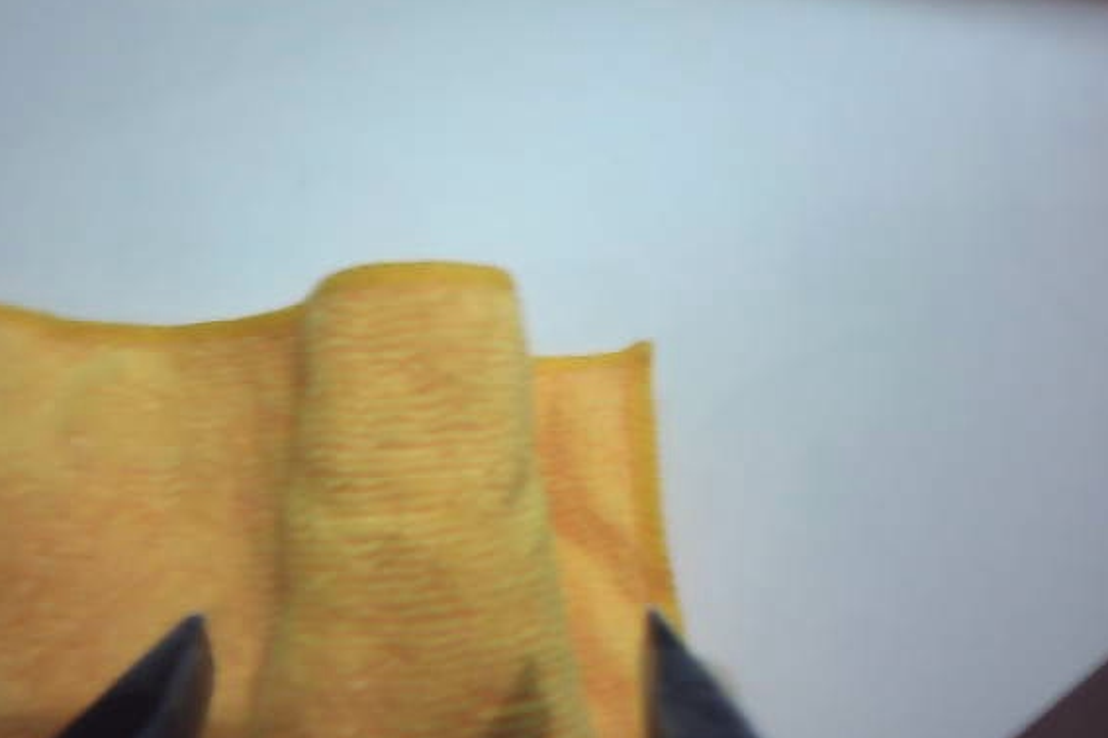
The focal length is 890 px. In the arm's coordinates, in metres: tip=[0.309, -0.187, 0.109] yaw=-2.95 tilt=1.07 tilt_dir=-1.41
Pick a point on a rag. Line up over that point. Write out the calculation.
Rag: pixel (163, 506)
Going straight down, the gripper lands at: (425, 704)
Error right in the picture ≈ -0.049 m
Error up in the picture ≈ 0.034 m
Picture right, in the arm's axes = (cos(yaw), sin(yaw)) = (cos(-2.95), sin(-2.95)) = (-0.982, -0.190)
Picture up, in the arm's axes = (-sin(yaw), cos(yaw)) = (0.190, -0.982)
Move = error right × picture right + error up × picture up = -0.049 × (-0.982, -0.190) + 0.034 × (0.190, -0.982) = (0.055, -0.024) m
New position = tip + move = (0.309, -0.187) + (0.055, -0.024) = (0.364, -0.211) m
Length of the move = √(0.055² + (-0.024)²) = 0.060 m
Already lined up (within 0.02 m)? 0.060 ≥ 0.02, so no
